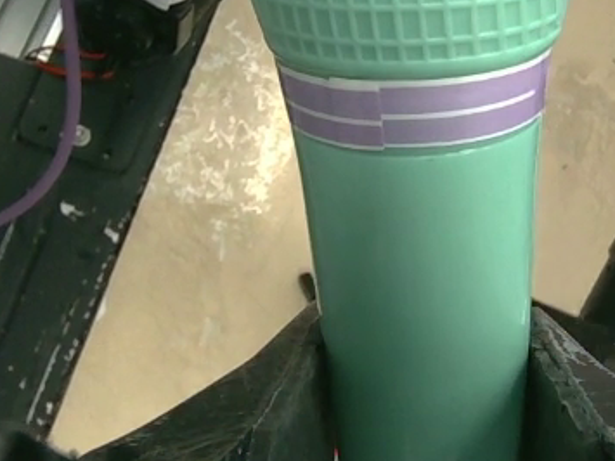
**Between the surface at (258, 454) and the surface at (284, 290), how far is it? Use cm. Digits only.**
46

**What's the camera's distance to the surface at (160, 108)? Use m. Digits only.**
0.53

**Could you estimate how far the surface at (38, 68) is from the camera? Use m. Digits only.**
0.51

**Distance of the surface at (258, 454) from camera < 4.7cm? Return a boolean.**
false

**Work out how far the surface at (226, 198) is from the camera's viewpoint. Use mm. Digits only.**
538

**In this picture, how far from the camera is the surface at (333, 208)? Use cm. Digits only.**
10

